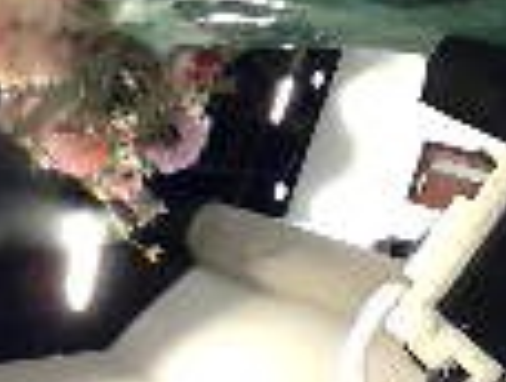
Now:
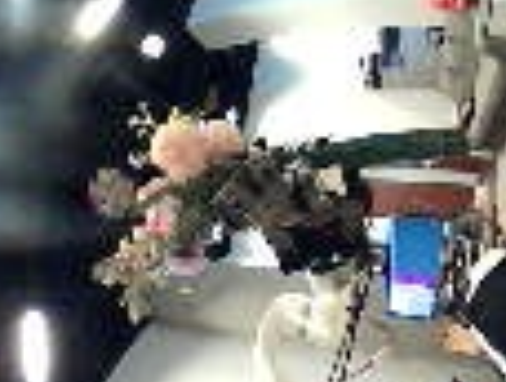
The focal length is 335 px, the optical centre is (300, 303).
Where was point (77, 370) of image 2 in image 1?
[116, 296]
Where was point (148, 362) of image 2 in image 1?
[188, 302]
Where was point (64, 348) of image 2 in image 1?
[108, 272]
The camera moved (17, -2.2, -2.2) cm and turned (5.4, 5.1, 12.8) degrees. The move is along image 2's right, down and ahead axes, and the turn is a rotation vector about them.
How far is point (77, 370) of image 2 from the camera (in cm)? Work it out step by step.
In image 1: (116, 296)
Lens distortion: too large to triangulate
Depth ≈ 293.6 cm
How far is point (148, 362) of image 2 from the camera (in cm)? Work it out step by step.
In image 1: (188, 302)
Lens distortion: too large to triangulate
Depth ≈ 316.8 cm
